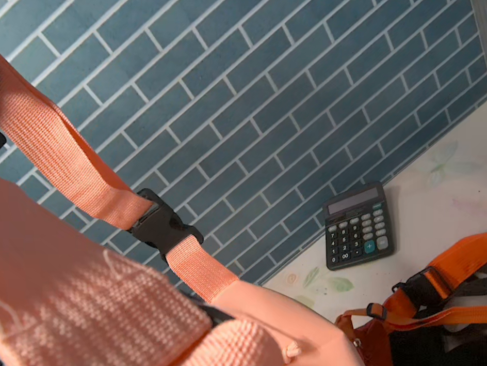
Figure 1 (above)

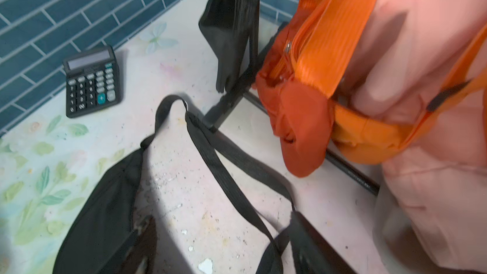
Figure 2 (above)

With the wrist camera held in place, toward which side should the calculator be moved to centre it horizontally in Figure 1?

left

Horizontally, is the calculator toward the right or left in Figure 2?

left

